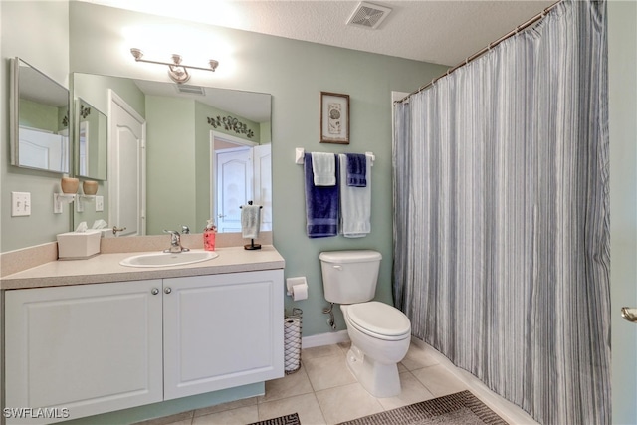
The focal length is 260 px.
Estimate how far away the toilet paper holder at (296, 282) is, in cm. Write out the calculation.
Edge pixels: (285, 283), (306, 283)
True size ≈ 16.7 cm
Apparent size = 306 - 285 = 21 px
Depth = focal length * true size / apparent size = 260 * 16.7 / 21 = 206.8 cm
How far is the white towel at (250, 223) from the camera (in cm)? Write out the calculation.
Edge pixels: (251, 205), (250, 239)
True size ≈ 23.5 cm
Apparent size = sqrt((251 - 250)^2 + (239 - 205)^2) = 34 px
Depth = focal length * true size / apparent size = 260 * 23.5 / 34 = 179.7 cm
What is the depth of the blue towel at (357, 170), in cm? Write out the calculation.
Edge pixels: (355, 153), (356, 187)
True size ≈ 26.9 cm
Apparent size = sqrt((356 - 355)^2 + (187 - 153)^2) = 34 px
Depth = focal length * true size / apparent size = 260 * 26.9 / 34 = 205.7 cm
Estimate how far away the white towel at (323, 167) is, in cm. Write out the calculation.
Edge pixels: (323, 152), (323, 186)
True size ≈ 26.3 cm
Apparent size = 186 - 152 = 34 px
Depth = focal length * true size / apparent size = 260 * 26.3 / 34 = 201.1 cm
